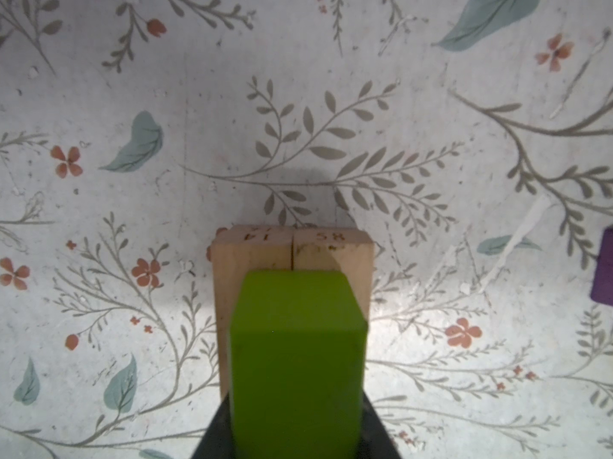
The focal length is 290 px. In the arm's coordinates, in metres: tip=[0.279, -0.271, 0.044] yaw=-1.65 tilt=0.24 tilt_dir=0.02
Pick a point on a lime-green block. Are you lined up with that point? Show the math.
Lime-green block: pixel (295, 349)
Spot straight below the gripper: (291, 395)
Error right in the picture ≈ 0.002 m
Error up in the picture ≈ 0.033 m
Picture right, in the arm's axes = (cos(yaw), sin(yaw)) = (cos(-1.65), sin(-1.65)) = (-0.079, -0.997)
Picture up, in the arm's axes = (-sin(yaw), cos(yaw)) = (0.997, -0.079)
Move = error right × picture right + error up × picture up = 0.002 × (-0.079, -0.997) + 0.033 × (0.997, -0.079) = (0.033, -0.005) m
New position = tip + move = (0.279, -0.271) + (0.033, -0.005) = (0.312, -0.276) m
Length of the move = √(0.033² + (-0.005)²) = 0.033 m
Lined up (within 0.02 m)? 0.033 ≥ 0.02, so no
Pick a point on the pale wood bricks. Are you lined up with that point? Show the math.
Pale wood bricks: pixel (291, 248)
Spot straight below the gripper: (291, 395)
Error right in the picture ≈ 0.000 m
Error up in the picture ≈ 0.045 m
Picture right, in the arm's axes = (cos(yaw), sin(yaw)) = (cos(-1.65), sin(-1.65)) = (-0.079, -0.997)
Picture up, in the arm's axes = (-sin(yaw), cos(yaw)) = (0.997, -0.079)
Move = error right × picture right + error up × picture up = 0.000 × (-0.079, -0.997) + 0.045 × (0.997, -0.079) = (0.045, -0.004) m
New position = tip + move = (0.279, -0.271) + (0.045, -0.004) = (0.324, -0.275) m
Length of the move = √(0.045² + (-0.004)²) = 0.045 m
Lined up (within 0.02 m)? 0.045 ≥ 0.02, so no
